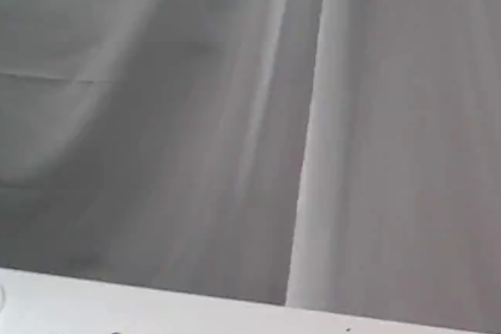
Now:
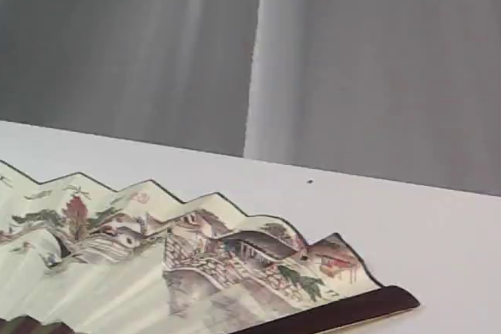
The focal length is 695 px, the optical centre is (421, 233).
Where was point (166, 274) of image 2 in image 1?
out of view
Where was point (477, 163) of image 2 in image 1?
[498, 258]
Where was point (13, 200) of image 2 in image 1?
out of view
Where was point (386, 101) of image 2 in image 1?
[416, 206]
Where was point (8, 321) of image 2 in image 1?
out of view
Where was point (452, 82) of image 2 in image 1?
[474, 189]
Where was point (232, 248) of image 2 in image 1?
out of view
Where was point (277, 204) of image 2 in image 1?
out of view
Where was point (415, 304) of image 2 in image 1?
out of view
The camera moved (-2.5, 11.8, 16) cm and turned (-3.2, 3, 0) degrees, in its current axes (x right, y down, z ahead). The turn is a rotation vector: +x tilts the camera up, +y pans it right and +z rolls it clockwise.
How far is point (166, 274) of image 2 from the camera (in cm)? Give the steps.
In image 1: out of view, so can't triangulate
Depth by eye: about 46.2 cm
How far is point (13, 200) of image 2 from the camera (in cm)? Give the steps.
In image 1: out of view, so can't triangulate
Depth by eye: about 51.0 cm
